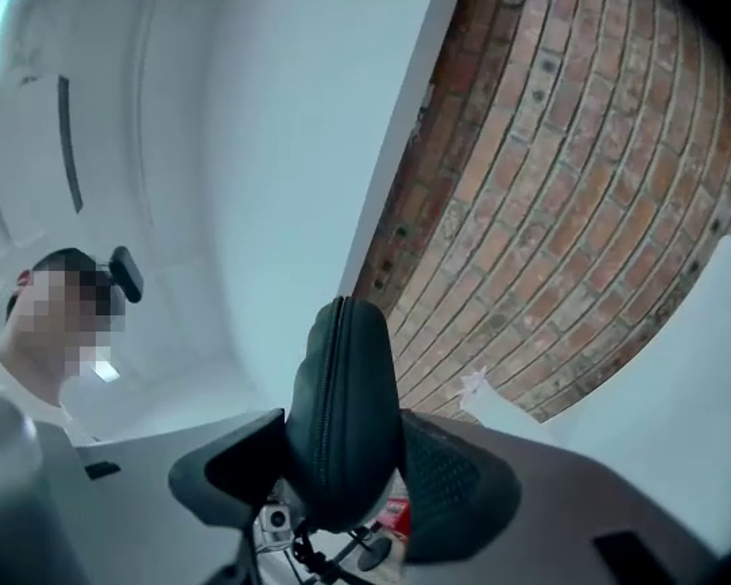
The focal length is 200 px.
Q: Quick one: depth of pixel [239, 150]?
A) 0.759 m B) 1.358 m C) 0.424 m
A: A)
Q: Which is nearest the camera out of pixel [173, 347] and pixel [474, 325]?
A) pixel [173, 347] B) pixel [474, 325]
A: B)
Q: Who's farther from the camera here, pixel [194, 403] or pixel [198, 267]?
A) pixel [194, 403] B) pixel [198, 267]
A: A)
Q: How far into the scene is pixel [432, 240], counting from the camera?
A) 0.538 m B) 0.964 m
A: A)
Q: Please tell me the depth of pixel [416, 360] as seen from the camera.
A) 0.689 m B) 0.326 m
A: A)
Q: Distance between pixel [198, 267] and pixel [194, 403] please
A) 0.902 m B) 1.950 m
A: B)
